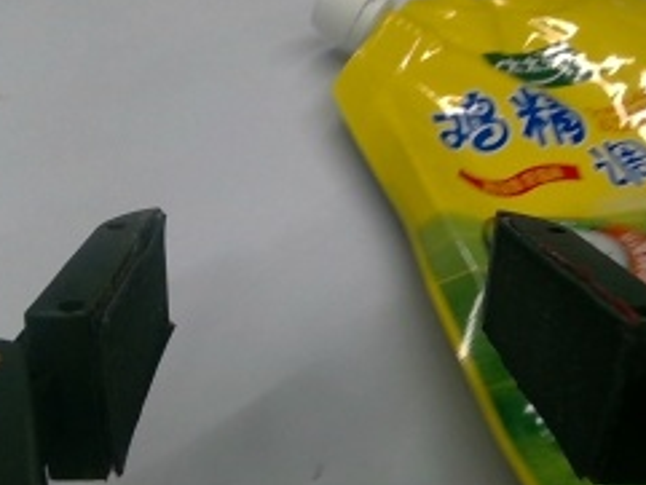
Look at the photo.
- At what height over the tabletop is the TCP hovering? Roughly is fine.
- 3 cm
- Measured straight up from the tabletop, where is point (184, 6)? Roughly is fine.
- 0 cm
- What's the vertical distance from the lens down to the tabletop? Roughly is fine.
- 12 cm
